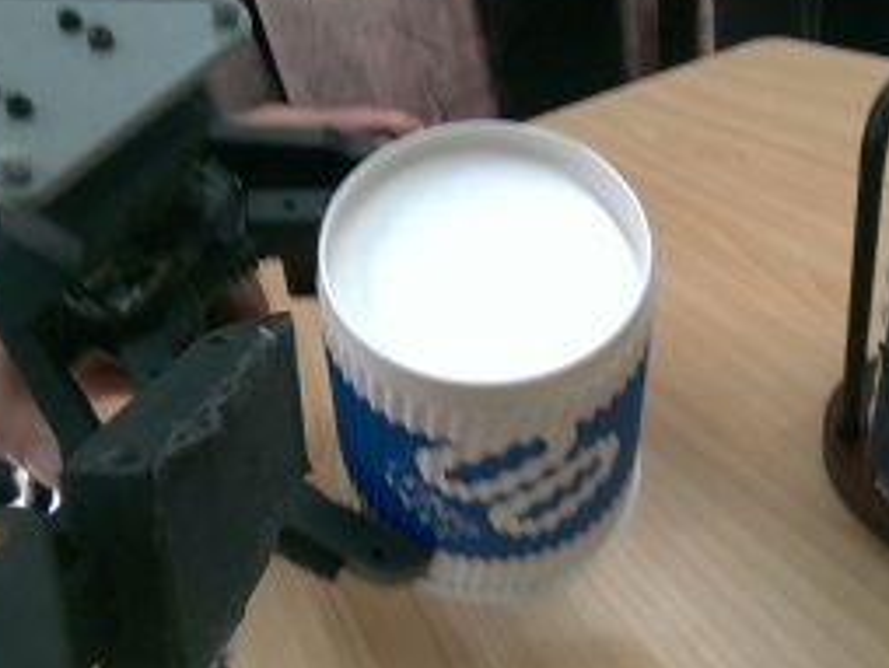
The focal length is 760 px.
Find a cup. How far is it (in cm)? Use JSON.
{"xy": [488, 285], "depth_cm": 13.5}
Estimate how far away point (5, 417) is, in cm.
16.4
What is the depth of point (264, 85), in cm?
117.6
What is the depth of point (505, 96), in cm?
137.7
